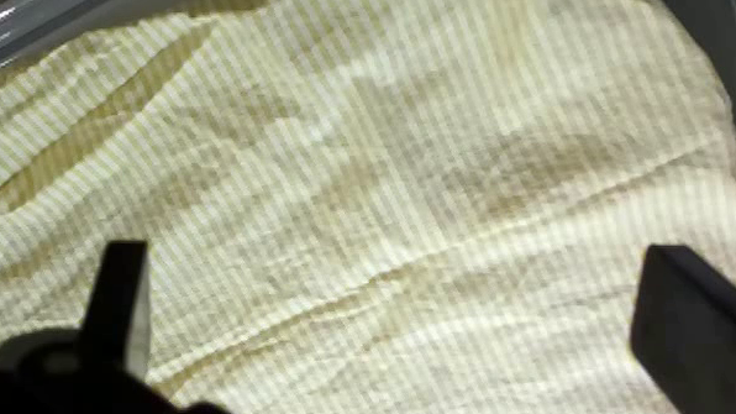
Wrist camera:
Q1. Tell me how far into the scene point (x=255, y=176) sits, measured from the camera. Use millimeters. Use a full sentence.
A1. In camera coordinates, point (x=255, y=176) has a depth of 538 millimeters.

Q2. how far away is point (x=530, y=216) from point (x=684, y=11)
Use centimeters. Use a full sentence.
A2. The 3D distance between point (x=684, y=11) and point (x=530, y=216) comes to 17.8 centimeters.

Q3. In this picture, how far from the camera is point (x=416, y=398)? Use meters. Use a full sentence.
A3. The camera is separated from point (x=416, y=398) by 0.631 meters.

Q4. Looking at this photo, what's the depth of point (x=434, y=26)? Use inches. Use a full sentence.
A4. The distance from the camera to point (x=434, y=26) is 20.1 inches.

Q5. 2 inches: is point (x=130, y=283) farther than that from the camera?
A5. Yes.

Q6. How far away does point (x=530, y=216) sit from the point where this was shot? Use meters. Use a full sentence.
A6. In this image, the depth of point (x=530, y=216) is roughly 0.576 meters.

